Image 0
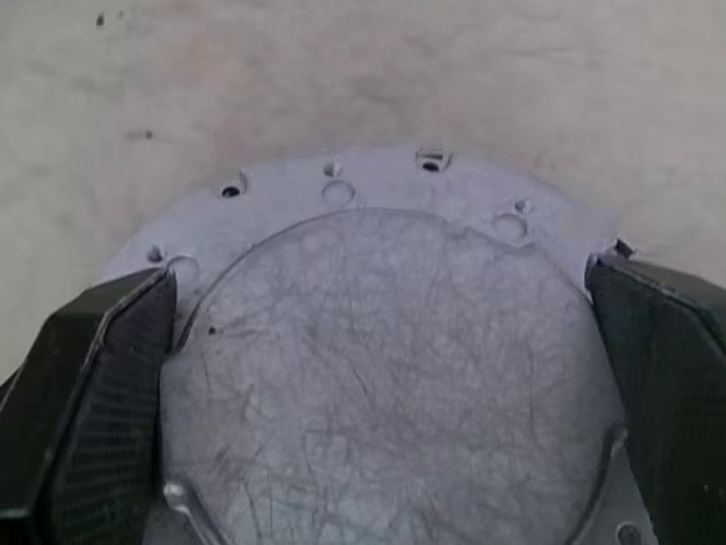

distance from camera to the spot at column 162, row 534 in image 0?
8.5 cm or so.
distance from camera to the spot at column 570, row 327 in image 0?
Looks like 10.0 cm.
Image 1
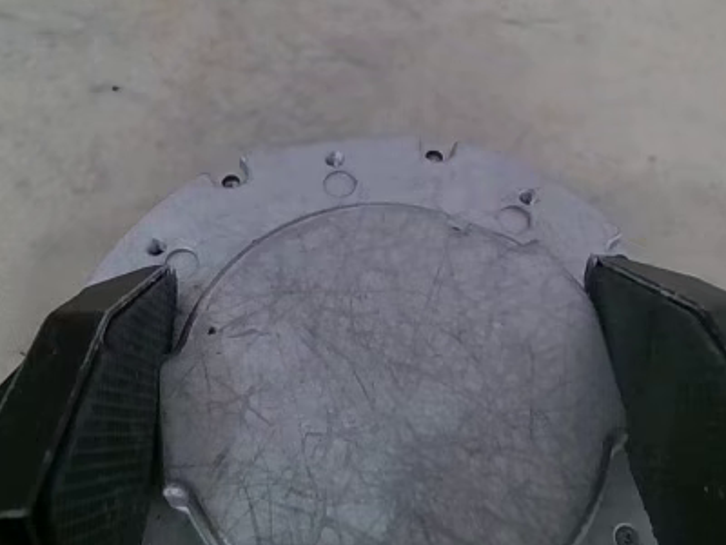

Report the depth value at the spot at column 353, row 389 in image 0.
About 9.4 cm from the camera.
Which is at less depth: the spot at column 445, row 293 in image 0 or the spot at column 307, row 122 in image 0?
The spot at column 445, row 293 in image 0 is nearer.
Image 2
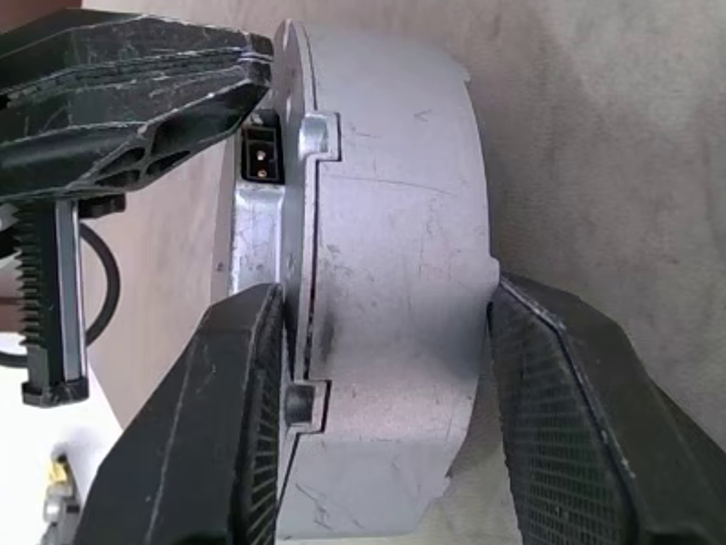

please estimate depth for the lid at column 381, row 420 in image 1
Its depth is about 9.3 cm.
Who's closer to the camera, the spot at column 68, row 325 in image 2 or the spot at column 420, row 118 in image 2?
It looks like the spot at column 420, row 118 in image 2 is nearer.
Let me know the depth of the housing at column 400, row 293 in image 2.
The depth is 9.4 cm.
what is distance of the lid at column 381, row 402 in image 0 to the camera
About 9.3 cm.
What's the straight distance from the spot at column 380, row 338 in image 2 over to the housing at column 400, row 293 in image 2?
The distance is about 0.7 cm.
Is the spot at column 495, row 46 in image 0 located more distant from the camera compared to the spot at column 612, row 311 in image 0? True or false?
true
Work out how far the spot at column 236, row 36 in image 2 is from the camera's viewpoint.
Roughly 10.2 cm from the viewpoint.
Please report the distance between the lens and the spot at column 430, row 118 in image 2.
Depth: 10.3 cm.
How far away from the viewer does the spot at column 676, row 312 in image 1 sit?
That's 8.1 cm.
